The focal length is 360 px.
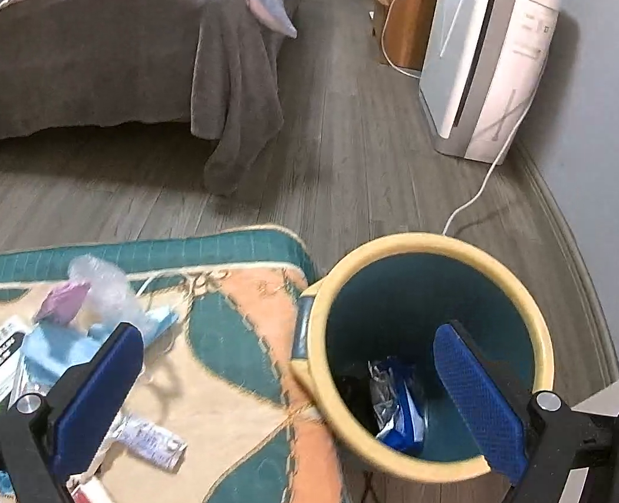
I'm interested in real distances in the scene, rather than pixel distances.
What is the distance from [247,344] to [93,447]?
26.5cm

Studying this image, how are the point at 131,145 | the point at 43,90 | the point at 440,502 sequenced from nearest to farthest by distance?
the point at 440,502 < the point at 43,90 < the point at 131,145

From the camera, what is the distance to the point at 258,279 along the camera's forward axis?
375 millimetres

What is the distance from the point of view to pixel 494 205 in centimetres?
87.1

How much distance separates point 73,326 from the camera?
0.902 ft

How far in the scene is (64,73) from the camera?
620 millimetres

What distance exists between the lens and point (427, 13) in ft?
3.920

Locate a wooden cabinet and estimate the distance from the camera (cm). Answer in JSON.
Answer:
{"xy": [404, 13], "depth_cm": 121.3}

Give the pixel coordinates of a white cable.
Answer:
[470, 201]

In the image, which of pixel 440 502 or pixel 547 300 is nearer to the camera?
pixel 440 502

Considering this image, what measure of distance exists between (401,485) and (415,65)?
5.020 feet

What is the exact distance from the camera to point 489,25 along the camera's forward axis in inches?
26.62

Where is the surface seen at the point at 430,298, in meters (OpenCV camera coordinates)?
(0.151, 0.060, 0.436)

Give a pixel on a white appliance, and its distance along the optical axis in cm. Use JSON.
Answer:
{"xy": [487, 55], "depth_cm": 73.7}

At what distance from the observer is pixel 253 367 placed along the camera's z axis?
0.314 metres

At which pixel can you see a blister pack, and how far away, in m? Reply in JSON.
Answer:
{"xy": [154, 443], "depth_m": 0.252}

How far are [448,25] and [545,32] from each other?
29.7cm

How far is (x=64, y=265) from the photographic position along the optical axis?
351mm

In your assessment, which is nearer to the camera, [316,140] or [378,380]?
[378,380]

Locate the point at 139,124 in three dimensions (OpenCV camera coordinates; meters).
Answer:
(-0.509, -0.378, 0.953)

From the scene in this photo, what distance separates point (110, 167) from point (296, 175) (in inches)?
19.30
